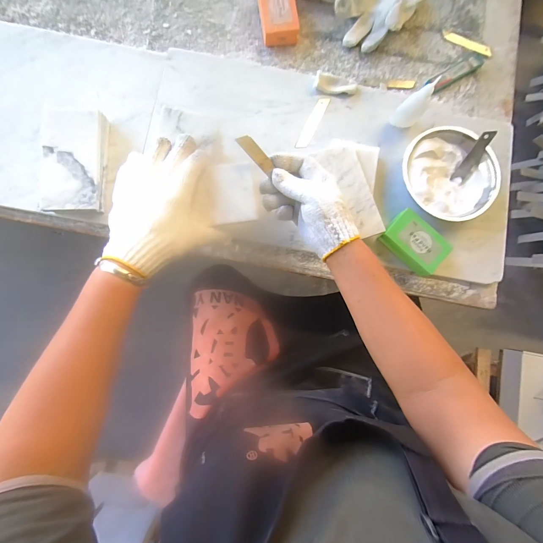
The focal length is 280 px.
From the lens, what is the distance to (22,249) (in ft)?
4.148

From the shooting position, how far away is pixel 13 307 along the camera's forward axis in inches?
48.55

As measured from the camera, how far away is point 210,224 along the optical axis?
0.339 meters

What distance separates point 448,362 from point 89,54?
2.289 ft

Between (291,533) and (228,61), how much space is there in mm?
616

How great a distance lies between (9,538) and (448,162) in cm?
63.5

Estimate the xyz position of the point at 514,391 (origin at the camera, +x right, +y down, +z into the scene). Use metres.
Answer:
(1.113, 0.548, 1.263)

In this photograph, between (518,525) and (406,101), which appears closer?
(518,525)

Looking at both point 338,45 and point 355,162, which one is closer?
point 355,162

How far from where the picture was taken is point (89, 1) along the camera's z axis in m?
0.482

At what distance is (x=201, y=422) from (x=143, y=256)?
289 mm

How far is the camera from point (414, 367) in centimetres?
31.3

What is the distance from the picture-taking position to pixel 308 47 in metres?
0.490

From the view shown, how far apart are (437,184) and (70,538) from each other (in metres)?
0.574

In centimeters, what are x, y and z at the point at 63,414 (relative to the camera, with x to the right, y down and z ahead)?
(-18.1, 12.4, 24.0)

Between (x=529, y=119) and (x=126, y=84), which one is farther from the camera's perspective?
(x=529, y=119)

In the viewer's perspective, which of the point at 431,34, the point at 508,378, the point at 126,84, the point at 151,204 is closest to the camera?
the point at 151,204

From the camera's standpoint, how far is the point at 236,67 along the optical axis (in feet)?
1.550

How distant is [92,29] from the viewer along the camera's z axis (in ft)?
1.560

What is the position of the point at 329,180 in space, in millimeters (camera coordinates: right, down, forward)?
(75, -118, 357)

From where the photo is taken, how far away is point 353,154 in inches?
17.00

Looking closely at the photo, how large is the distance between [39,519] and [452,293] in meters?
0.556

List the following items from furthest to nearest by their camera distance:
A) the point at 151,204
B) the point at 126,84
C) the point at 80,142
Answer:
the point at 126,84, the point at 80,142, the point at 151,204
